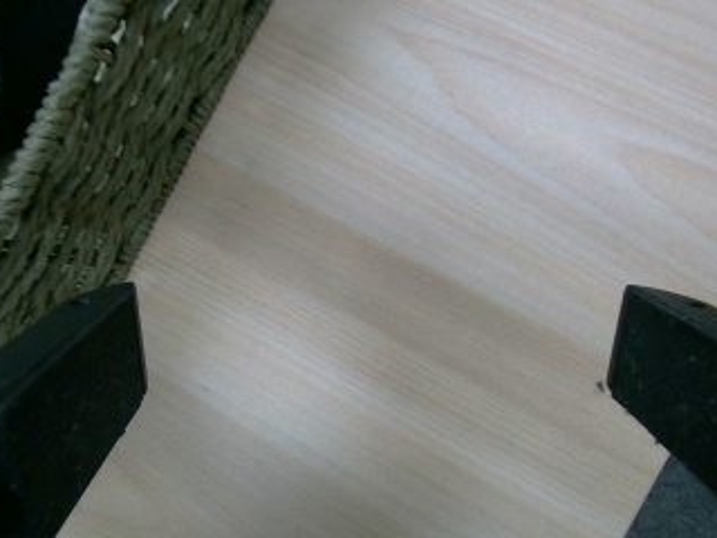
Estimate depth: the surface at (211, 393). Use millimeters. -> 176 mm.
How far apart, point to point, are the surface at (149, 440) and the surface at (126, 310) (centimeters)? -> 11.8 cm.
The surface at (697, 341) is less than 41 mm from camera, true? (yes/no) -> No.
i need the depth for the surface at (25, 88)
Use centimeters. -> 15.3 cm.
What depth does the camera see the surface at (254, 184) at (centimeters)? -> 17.7 cm.
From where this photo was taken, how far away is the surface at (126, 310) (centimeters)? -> 8.1 cm.
